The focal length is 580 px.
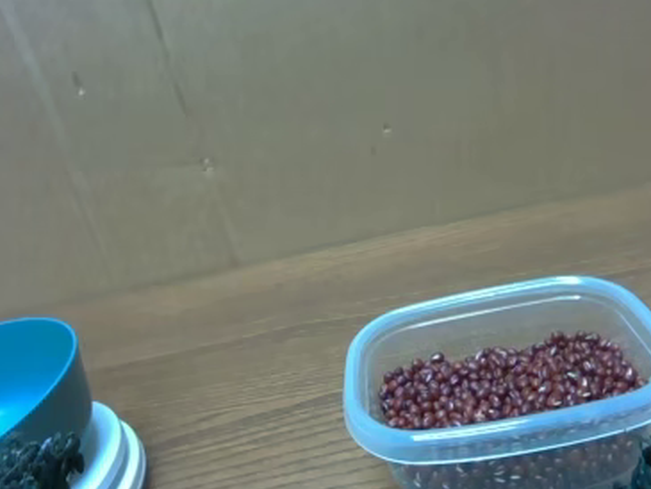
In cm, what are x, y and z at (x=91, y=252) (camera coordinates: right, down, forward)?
(-26.6, 1.0, 67.2)

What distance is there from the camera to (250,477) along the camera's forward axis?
35.6cm

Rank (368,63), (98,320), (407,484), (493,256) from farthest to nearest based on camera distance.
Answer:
(98,320), (368,63), (493,256), (407,484)

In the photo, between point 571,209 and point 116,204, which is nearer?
point 571,209

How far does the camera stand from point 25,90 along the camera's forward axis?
1.979ft

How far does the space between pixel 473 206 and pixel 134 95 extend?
36.9 cm

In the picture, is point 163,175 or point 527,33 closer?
point 527,33

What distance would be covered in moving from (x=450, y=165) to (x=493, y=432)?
1.313 feet

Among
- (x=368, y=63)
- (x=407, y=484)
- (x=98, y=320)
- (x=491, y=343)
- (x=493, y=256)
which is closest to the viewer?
(x=407, y=484)

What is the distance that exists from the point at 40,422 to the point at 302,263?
357mm

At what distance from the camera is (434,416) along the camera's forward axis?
300 mm

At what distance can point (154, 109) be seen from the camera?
0.603 metres

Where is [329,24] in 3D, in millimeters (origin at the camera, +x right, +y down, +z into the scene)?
(4, -210, 558)

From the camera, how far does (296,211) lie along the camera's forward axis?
0.636 m

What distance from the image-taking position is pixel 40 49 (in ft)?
1.923

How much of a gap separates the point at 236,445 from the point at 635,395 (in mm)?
253

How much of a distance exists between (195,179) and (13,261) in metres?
0.245

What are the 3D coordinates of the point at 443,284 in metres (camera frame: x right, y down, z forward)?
(0.104, 0.036, 0.506)

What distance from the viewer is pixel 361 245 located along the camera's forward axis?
62.7 cm

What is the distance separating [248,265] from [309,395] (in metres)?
0.271

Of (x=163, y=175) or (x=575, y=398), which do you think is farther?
(x=163, y=175)

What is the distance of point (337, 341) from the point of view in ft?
1.539

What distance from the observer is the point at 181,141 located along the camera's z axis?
0.615 metres
